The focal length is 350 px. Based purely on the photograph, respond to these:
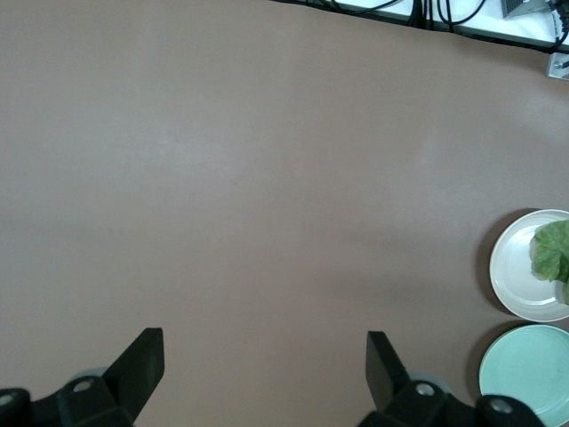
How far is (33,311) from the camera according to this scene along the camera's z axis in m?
0.621

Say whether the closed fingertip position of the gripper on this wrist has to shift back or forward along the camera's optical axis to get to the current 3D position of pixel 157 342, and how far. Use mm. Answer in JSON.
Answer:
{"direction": "back", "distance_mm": 21}

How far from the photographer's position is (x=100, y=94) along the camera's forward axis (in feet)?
1.947

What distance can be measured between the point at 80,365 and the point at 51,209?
0.950ft

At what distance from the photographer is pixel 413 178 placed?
1.985 ft

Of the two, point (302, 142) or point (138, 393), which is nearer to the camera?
point (138, 393)

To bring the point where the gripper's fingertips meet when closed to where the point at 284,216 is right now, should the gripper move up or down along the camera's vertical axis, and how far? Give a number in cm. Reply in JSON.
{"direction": "up", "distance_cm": 6.4}

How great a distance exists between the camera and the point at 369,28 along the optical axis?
1.924 ft

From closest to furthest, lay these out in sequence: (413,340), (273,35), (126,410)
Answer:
(126,410) < (273,35) < (413,340)

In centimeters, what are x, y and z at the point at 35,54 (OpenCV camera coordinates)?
(-43.4, -28.0, 58.8)

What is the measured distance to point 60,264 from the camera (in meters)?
0.615

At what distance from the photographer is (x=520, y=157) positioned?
60.2 cm

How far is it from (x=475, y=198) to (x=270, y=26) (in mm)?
466

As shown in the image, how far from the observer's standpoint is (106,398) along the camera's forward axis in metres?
0.099

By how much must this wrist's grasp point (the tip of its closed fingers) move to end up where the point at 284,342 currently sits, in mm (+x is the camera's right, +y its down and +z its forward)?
(4, 166, 461)

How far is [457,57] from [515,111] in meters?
0.139

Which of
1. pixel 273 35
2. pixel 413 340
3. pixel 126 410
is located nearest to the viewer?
pixel 126 410

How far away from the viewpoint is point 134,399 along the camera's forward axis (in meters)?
0.122

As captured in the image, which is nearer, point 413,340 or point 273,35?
point 273,35

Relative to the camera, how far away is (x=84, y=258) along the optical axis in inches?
24.17

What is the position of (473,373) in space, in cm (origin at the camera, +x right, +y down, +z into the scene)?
(34.3, 28.7, 63.0)

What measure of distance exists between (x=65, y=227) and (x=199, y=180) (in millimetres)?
256

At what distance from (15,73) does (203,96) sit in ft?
1.068

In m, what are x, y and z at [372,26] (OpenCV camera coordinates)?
(0.147, -0.327, 0.586)

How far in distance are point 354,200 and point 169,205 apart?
1.070 ft

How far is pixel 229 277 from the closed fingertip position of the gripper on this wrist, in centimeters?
46.4

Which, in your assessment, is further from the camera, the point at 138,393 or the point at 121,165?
the point at 121,165
